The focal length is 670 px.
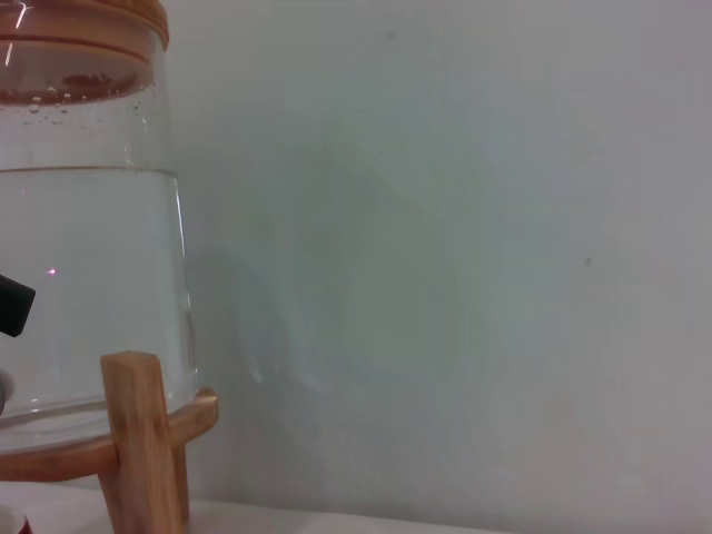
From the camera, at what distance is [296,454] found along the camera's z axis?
49.2 cm

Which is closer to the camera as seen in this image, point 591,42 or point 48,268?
point 48,268

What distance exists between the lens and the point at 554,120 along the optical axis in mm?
391

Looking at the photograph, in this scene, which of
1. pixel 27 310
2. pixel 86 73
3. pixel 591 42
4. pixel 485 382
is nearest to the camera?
pixel 27 310

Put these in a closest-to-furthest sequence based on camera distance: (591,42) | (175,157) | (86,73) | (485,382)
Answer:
(86,73)
(591,42)
(485,382)
(175,157)

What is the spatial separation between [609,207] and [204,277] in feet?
0.954

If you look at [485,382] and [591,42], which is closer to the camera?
[591,42]

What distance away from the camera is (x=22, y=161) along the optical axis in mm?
319

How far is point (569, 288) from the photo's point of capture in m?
0.399

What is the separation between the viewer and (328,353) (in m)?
0.472

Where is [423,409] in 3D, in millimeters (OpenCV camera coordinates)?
(40, 93, 446)

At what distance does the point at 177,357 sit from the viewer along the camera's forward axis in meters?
0.360

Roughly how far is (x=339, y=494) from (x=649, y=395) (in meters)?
0.220

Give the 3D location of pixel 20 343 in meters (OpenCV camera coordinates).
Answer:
(-0.161, 0.034, 0.320)

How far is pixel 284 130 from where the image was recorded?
466mm

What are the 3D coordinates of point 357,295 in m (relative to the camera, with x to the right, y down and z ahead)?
(-0.004, 0.017, 0.457)

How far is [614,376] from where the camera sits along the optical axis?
0.394m

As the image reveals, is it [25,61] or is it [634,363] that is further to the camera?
[634,363]

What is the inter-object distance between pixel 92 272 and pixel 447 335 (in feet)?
0.710

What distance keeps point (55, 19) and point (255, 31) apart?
0.563ft

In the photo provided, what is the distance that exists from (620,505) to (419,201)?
0.714 ft

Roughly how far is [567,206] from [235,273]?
0.240m

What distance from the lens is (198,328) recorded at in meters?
0.516
